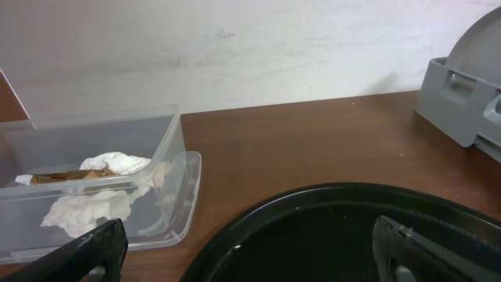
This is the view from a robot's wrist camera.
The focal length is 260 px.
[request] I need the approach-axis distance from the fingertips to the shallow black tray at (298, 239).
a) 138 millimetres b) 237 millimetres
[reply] a
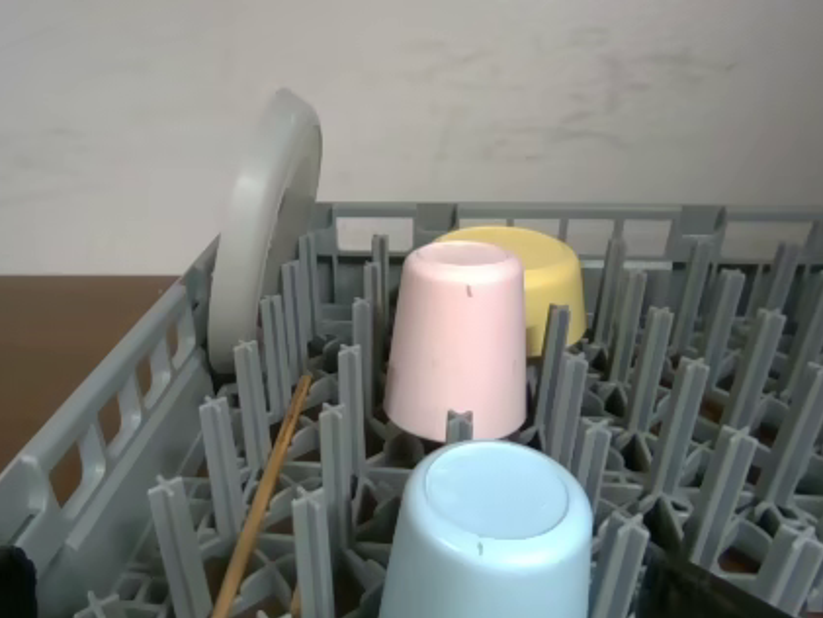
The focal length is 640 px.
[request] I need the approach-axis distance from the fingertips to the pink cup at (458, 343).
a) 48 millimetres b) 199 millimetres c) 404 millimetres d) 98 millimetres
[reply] b
